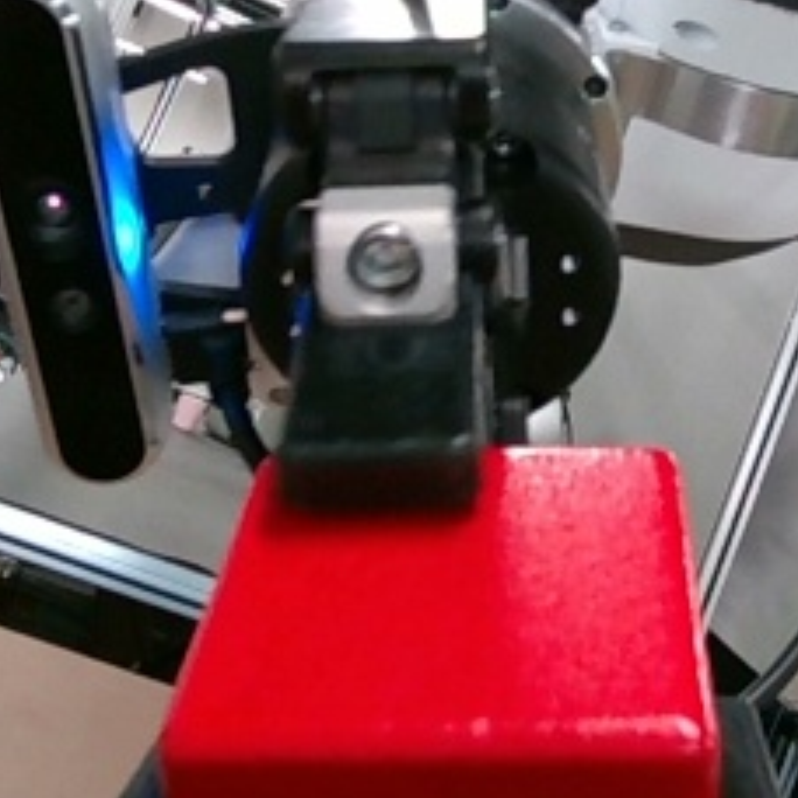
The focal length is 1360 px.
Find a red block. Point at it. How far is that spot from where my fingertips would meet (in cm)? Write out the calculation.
Where the fingertips would meet: pixel (461, 769), depth ≈ 16.4 cm
Red block: pixel (446, 750), depth ≈ 12.0 cm
Forward = object depth - fingertip depth = 12.0 - 16.4 = -4.4 cm
Right of the fingertips ≈ 0.1 cm
Down from the fingertips ≈ -1.9 cm
Straight-line distance = √(forward² + right² + down²) = √((-4.4)² + 0.1² + (-1.9)²) = 4.8 cm
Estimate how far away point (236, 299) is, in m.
0.236
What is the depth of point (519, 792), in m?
0.120
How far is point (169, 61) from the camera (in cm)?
23.3
